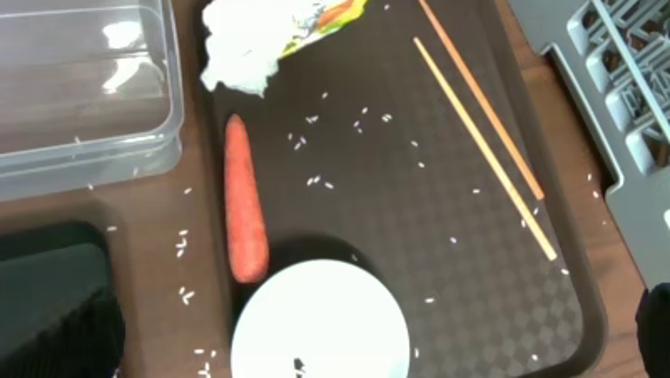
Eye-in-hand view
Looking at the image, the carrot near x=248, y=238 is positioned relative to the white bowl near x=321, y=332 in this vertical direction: up.
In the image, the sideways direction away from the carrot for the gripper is right.
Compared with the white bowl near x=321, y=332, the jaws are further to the right in the image.
